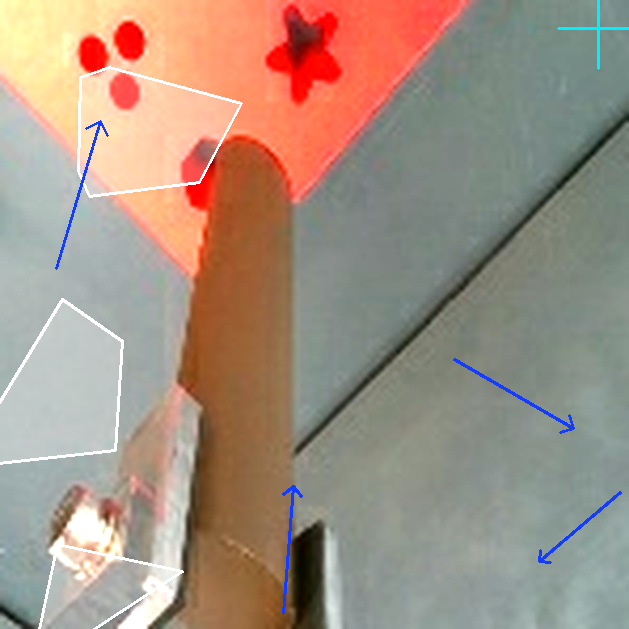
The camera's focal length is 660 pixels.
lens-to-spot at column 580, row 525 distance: 0.413 m.
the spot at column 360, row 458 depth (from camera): 0.485 m.
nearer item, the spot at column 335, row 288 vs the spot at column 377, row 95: The spot at column 377, row 95.
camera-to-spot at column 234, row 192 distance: 0.229 m.
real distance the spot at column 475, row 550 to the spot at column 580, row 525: 0.068 m.
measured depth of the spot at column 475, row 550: 0.441 m.
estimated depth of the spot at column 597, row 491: 0.409 m.
